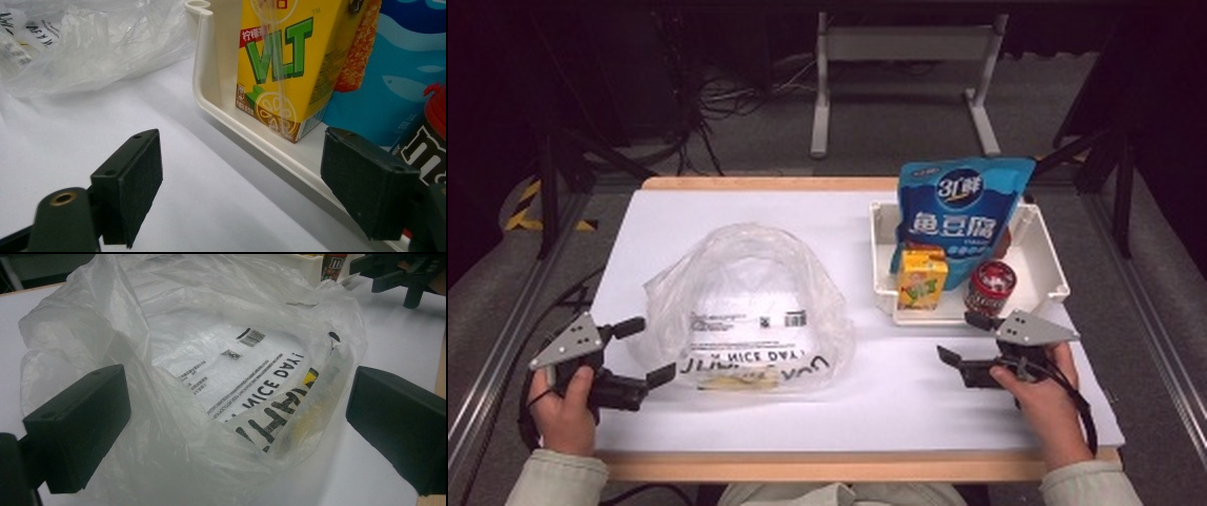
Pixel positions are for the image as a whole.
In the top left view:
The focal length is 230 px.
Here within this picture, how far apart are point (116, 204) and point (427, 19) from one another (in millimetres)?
170

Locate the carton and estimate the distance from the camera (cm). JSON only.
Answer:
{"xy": [279, 63], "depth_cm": 15.0}

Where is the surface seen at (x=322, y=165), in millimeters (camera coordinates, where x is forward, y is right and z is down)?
(97, 42, 17)

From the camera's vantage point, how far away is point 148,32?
0.731 feet

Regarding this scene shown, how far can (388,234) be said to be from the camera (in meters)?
0.069

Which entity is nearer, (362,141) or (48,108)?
(362,141)

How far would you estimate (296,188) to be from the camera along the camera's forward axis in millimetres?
147

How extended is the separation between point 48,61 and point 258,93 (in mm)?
150

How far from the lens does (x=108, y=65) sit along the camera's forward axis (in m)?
0.194

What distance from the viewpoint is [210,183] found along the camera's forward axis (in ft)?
0.486

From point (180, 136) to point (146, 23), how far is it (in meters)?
0.122

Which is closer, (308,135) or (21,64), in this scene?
(308,135)

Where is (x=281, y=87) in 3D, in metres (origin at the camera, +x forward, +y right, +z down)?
(0.156, 0.040, -0.026)

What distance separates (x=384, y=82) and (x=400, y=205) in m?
0.108

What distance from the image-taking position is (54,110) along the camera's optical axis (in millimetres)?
197

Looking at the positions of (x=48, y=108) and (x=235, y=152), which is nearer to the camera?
(x=235, y=152)

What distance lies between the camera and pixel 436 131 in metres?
0.111

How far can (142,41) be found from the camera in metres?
0.220
